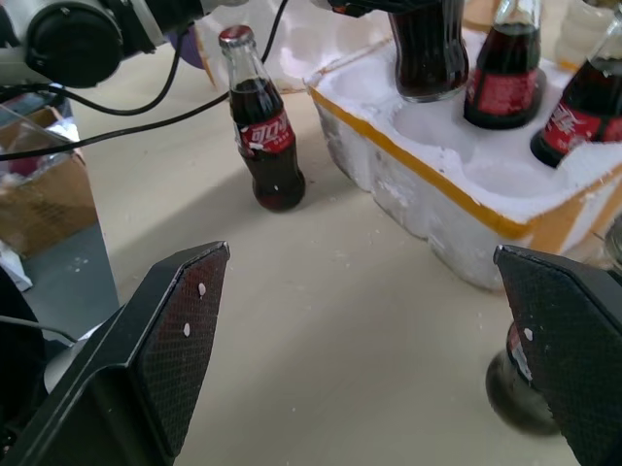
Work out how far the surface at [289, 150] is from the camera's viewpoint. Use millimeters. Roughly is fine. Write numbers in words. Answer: Three hundred sixty-two millimetres.
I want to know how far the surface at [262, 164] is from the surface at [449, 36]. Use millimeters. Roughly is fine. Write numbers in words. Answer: One hundred eighty-nine millimetres.
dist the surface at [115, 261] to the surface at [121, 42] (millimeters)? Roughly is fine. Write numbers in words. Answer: Two hundred forty-one millimetres.
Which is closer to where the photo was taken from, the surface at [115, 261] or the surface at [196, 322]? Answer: The surface at [196, 322].
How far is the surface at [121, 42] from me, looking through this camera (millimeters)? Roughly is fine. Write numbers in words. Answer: Two hundred fifty millimetres.
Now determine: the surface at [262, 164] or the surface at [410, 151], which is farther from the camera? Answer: The surface at [262, 164].
